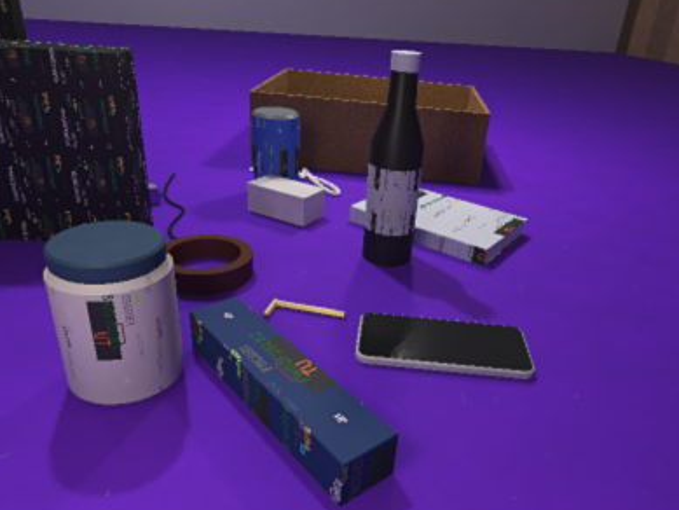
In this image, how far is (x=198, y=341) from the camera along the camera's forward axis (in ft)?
1.537

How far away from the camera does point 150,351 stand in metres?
0.403

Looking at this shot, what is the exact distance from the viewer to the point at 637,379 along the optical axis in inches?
18.35

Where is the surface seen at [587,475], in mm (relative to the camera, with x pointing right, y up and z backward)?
(173, -154, -365)

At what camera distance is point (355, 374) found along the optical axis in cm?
45.8

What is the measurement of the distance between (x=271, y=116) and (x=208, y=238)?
8.94 inches

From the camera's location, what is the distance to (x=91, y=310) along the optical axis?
372 mm

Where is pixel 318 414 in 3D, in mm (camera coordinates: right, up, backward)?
(-13, -106, -359)

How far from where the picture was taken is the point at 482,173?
101.5 centimetres

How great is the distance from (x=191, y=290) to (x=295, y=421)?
248mm

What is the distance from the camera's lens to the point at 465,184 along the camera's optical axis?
37.44 inches

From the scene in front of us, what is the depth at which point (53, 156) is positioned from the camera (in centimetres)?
62.0

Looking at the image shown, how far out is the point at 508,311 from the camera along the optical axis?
0.563m

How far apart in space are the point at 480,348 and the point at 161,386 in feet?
0.886

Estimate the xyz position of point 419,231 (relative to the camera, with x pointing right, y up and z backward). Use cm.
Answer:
(10.4, 2.9, -70.1)
